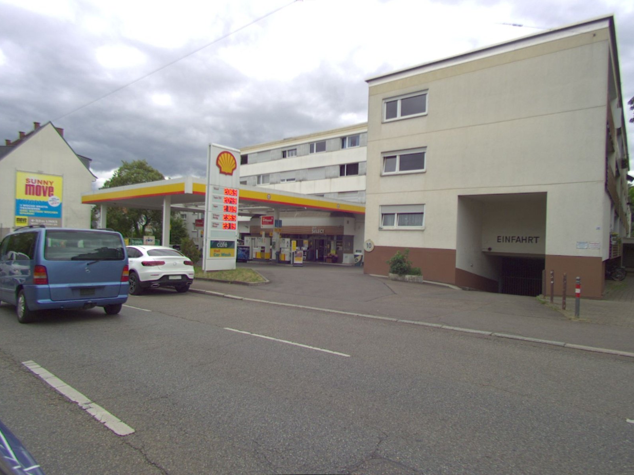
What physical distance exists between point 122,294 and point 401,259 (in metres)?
11.9

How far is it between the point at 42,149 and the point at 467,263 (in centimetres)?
5269

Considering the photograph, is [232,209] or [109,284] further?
[232,209]

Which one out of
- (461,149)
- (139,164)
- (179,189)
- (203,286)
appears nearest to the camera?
(203,286)

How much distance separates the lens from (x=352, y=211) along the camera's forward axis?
1321 inches

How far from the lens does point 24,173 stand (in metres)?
47.8

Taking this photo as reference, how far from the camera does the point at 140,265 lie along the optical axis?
25.6 ft

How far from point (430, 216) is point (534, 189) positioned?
4389 millimetres

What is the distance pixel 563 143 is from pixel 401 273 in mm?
7887

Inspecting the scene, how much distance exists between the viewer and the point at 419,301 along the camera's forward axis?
1137cm

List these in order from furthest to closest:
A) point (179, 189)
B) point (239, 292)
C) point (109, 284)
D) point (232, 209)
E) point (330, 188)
1. point (330, 188)
2. point (179, 189)
3. point (232, 209)
4. point (239, 292)
5. point (109, 284)

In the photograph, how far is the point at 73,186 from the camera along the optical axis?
51809 millimetres

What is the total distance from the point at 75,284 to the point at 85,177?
2128 inches

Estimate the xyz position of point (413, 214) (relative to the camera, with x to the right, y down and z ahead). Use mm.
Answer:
(4777, -1093, 19523)

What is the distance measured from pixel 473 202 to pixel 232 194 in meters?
11.9

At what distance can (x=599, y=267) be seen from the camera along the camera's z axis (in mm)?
14494

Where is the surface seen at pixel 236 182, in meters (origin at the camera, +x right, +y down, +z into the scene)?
(-3.96, -2.65, 19.40)

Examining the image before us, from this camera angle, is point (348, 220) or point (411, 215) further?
point (348, 220)

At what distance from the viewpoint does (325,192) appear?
39703mm

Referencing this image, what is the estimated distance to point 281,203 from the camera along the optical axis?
27297mm

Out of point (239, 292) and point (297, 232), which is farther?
point (297, 232)

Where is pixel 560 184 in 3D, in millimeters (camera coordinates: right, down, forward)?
(9383, -1977, 15341)

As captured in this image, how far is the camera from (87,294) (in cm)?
701
